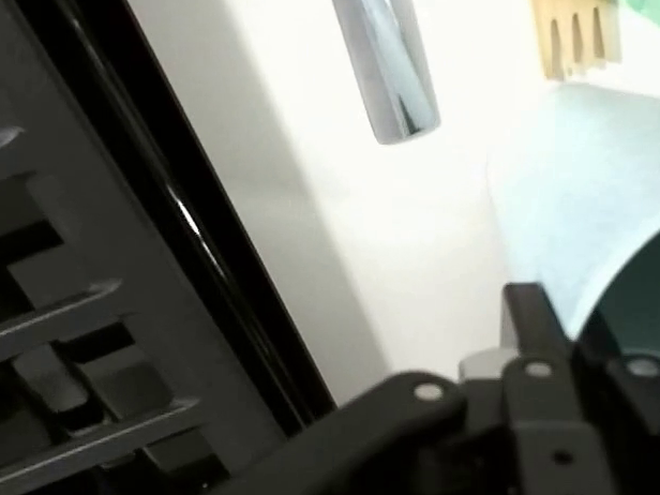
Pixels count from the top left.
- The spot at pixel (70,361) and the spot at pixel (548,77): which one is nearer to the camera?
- The spot at pixel (548,77)
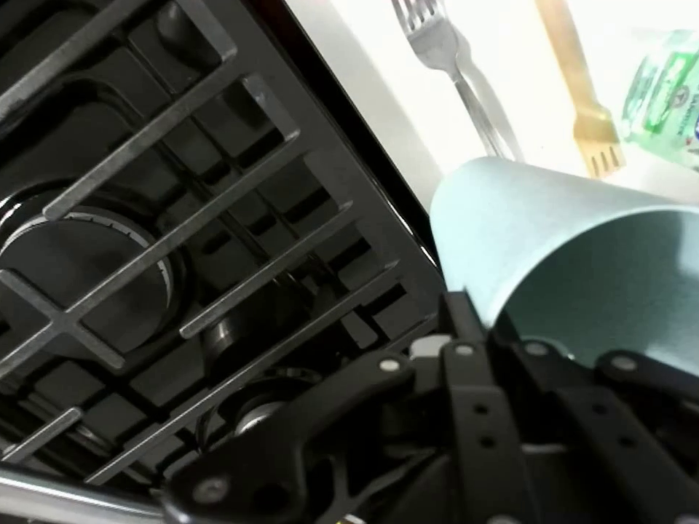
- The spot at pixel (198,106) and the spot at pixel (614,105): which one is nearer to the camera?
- The spot at pixel (198,106)
